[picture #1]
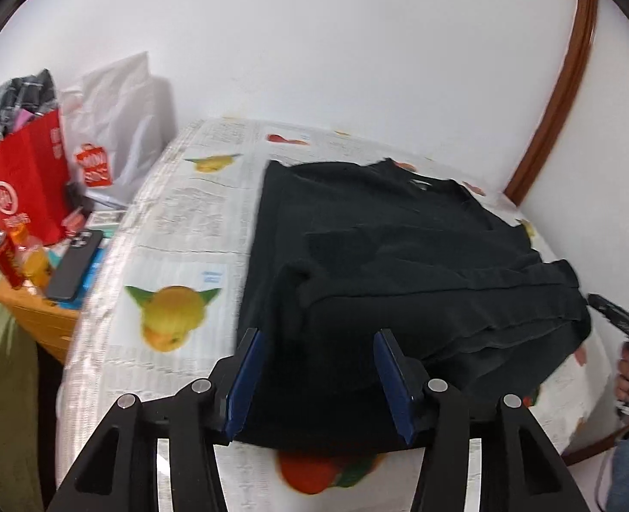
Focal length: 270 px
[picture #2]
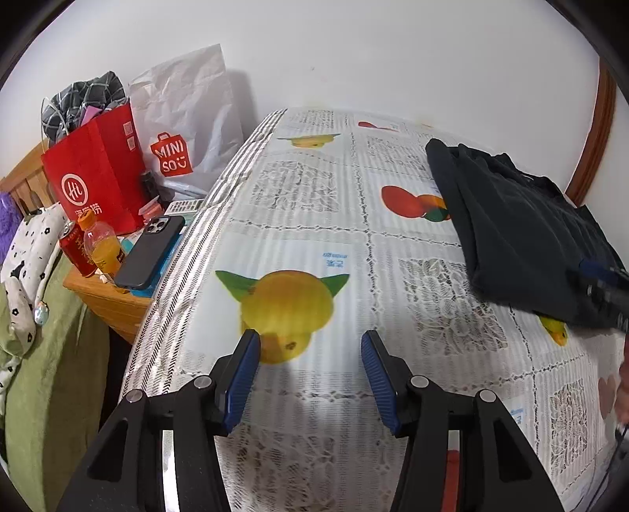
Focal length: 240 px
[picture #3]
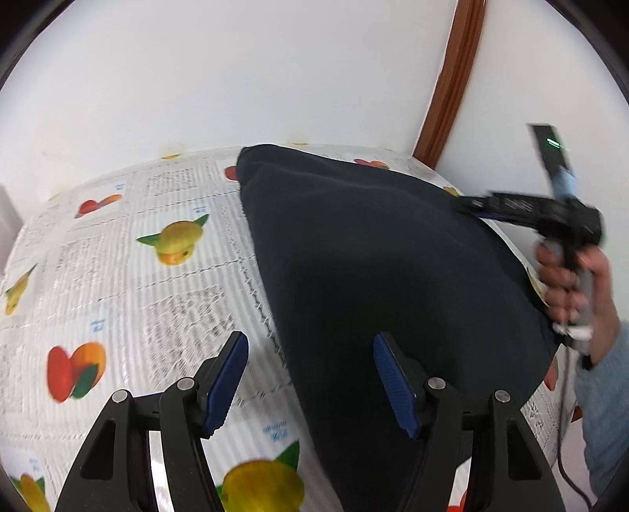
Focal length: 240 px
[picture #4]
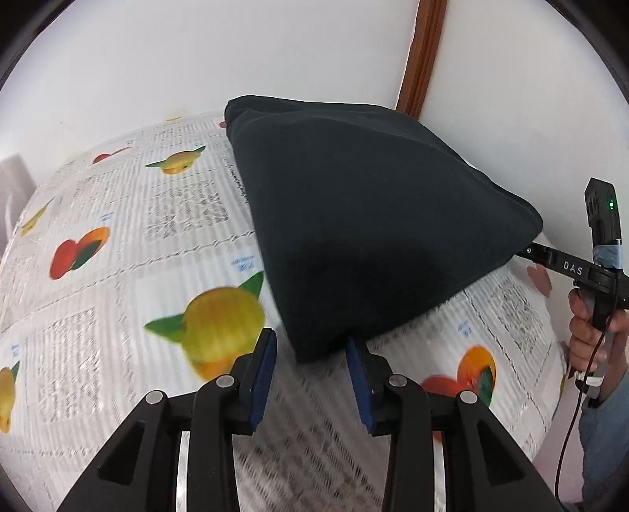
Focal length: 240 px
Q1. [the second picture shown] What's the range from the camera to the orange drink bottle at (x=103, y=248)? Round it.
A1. 27 centimeters

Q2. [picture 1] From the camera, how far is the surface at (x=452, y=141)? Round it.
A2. 59 centimeters

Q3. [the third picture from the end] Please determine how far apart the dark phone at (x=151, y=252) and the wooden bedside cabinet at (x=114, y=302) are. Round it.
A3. 16 centimeters

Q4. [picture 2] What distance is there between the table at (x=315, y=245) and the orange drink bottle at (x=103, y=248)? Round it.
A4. 33 centimeters

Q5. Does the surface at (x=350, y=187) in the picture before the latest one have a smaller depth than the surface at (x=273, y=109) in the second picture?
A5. yep

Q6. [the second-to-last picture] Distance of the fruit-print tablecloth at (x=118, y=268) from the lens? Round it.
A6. 19 centimeters

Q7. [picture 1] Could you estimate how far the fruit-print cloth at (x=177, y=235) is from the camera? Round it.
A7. 25 centimeters

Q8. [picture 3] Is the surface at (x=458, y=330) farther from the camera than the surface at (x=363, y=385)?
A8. yep

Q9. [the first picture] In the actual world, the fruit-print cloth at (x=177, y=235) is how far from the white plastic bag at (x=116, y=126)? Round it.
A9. 33 centimeters

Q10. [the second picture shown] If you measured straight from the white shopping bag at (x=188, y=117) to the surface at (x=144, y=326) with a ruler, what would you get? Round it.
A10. 40 centimeters

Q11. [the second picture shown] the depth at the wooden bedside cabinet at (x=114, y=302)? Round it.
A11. 34 centimeters

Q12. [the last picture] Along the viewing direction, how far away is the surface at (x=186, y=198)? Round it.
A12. 21 centimeters

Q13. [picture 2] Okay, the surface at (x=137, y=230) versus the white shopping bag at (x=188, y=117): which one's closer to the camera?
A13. the white shopping bag at (x=188, y=117)

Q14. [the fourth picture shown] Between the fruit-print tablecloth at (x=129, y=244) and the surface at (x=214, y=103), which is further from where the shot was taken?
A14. the surface at (x=214, y=103)

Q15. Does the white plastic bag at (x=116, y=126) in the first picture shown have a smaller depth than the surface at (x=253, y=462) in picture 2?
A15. nope

